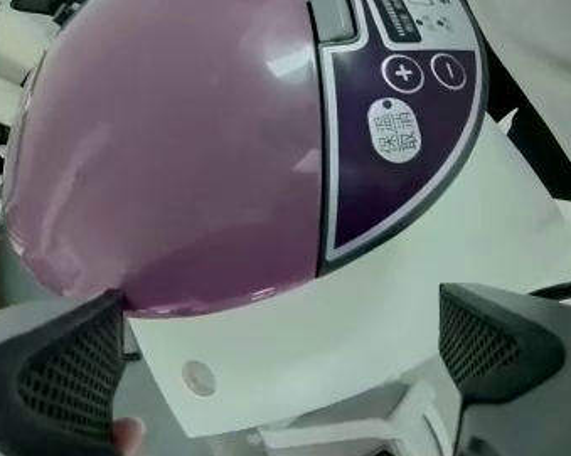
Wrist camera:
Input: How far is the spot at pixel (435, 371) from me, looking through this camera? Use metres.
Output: 0.258m.
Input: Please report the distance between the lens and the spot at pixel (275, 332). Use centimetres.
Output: 31.1cm.
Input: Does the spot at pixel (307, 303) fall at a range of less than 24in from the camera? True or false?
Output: True.
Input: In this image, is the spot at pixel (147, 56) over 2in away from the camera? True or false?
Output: True.
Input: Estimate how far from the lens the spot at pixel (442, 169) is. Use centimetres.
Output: 7.5cm.
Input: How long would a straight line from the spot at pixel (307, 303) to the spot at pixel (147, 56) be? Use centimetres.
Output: 28.2cm.
